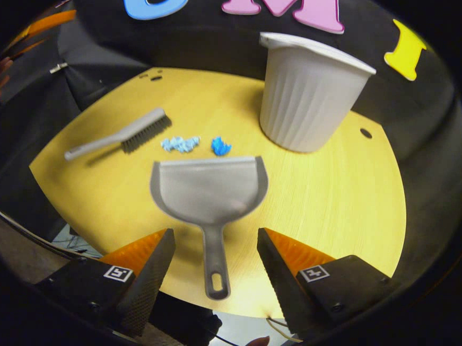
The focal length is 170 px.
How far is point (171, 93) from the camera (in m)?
0.54
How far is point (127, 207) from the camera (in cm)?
28.0
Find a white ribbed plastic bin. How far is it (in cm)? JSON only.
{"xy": [306, 97], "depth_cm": 23.7}
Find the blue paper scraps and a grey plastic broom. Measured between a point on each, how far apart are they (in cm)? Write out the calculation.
Blue paper scraps: at (189, 145), depth ≈ 36.3 cm
Grey plastic broom: at (124, 134), depth ≈ 34.3 cm
Difference across the image ≈ 15.3 cm
Depth difference = 36.3 − 34.3 = 2.0 cm
Total distance = √(difference across the image² + depth difference²) = √(15.3² + 2.0²) = 15.4 cm
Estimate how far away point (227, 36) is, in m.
0.43
